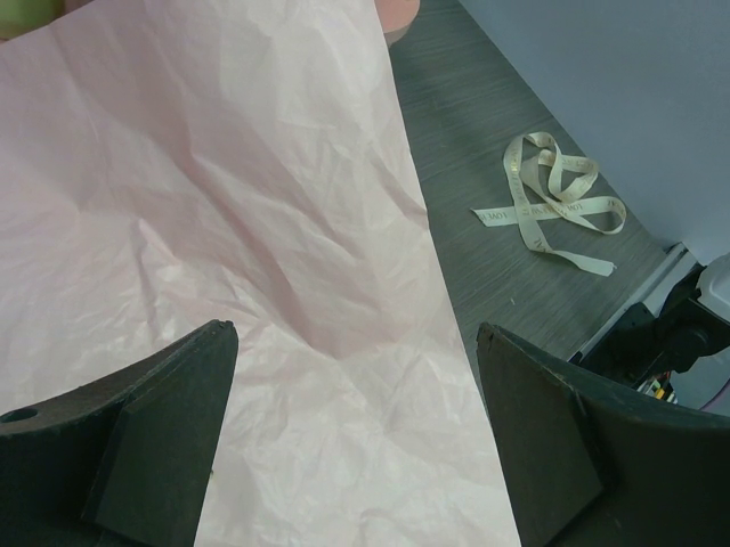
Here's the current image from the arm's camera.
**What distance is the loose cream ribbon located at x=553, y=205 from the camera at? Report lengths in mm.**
Roughly 653 mm from the viewpoint.

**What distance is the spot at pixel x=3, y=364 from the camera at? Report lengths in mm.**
Roughly 317 mm from the viewpoint.

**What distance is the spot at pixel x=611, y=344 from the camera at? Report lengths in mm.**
Roughly 562 mm from the viewpoint.

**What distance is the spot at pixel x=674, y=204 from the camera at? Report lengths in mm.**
Roughly 731 mm from the viewpoint.

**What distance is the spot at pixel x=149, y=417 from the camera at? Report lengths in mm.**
Roughly 88 mm from the viewpoint.

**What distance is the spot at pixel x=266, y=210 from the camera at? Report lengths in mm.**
Roughly 363 mm from the viewpoint.

